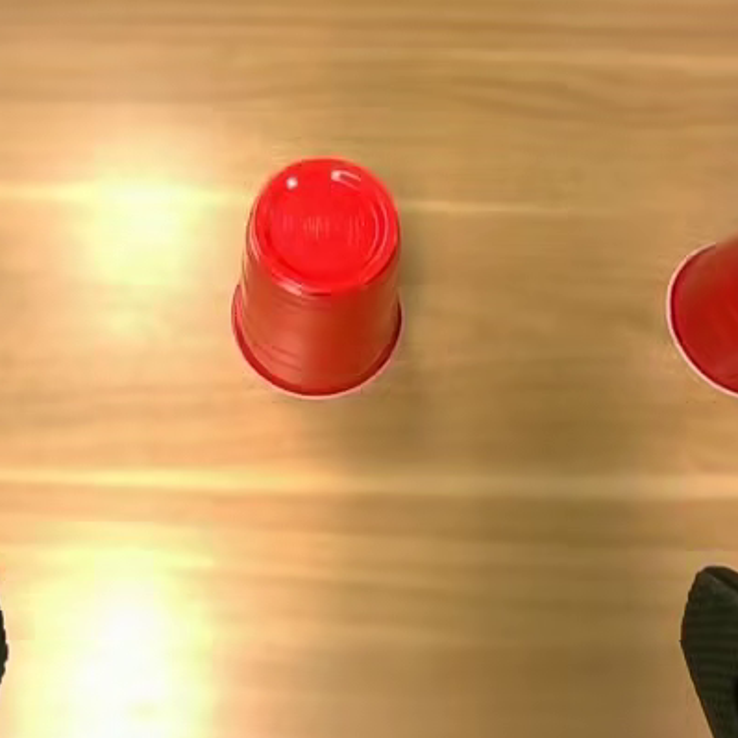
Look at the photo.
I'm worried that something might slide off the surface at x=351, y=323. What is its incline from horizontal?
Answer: 82°
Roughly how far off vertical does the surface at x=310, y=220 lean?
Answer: 88°
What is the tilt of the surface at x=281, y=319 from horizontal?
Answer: 83°
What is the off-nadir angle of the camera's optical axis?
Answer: 15°
